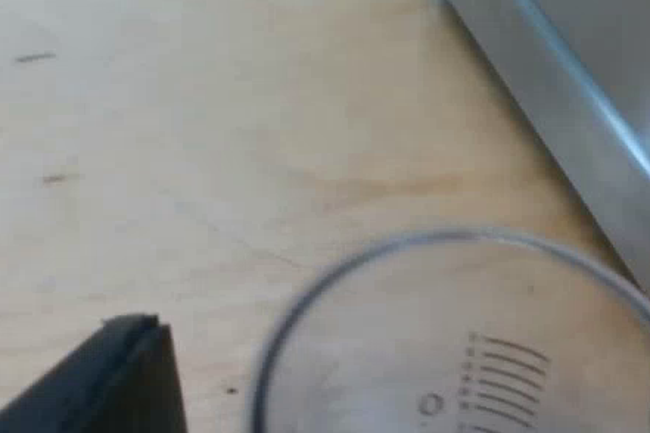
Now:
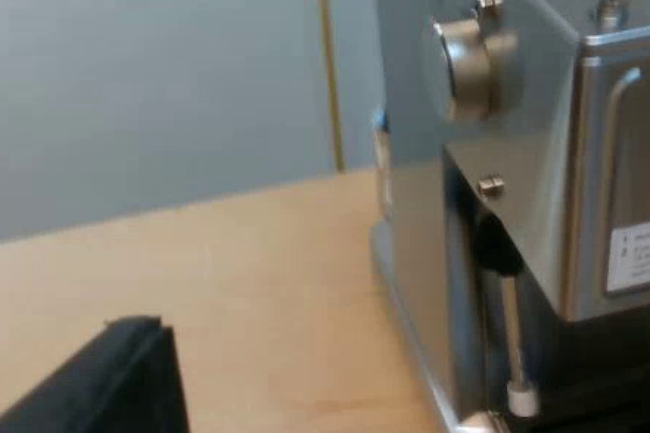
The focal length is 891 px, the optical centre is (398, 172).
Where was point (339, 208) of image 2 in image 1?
out of view
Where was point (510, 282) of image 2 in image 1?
out of view
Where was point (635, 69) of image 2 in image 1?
out of view
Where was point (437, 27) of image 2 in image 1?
out of view
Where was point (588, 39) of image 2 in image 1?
out of view
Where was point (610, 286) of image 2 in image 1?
out of view
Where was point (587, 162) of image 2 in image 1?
out of view
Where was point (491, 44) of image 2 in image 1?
out of view
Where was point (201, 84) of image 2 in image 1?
out of view
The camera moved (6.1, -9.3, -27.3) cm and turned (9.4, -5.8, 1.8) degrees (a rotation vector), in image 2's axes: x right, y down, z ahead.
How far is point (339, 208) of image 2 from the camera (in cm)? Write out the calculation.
Same point in image 1: out of view, so can't triangulate
Estimated depth ≈ 70.4 cm
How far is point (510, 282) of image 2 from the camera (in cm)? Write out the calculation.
Same point in image 1: out of view, so can't triangulate
Estimated depth ≈ 39.7 cm
